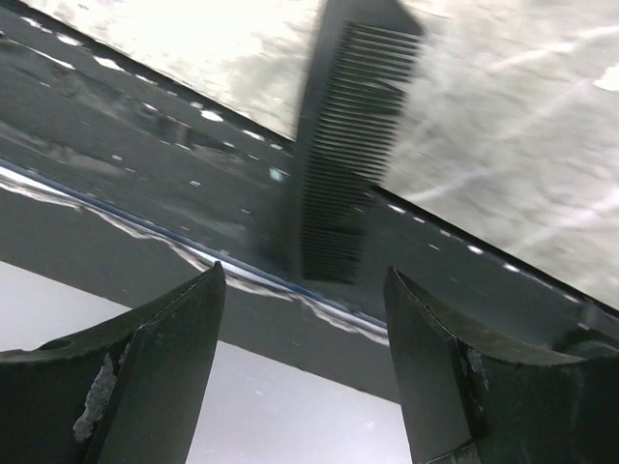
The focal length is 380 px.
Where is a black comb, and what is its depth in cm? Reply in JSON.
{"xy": [360, 74], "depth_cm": 12.7}
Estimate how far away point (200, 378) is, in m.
0.118
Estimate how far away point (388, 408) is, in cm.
23.4
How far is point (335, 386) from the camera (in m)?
0.223
